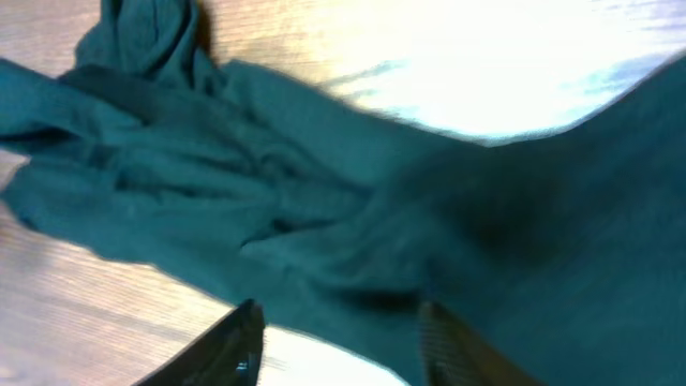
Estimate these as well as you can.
Figure out the distance from the fingertips to the dark fabric at (315,209). Use mm. Roughly is fine.
Answer:
Something like 105 mm.
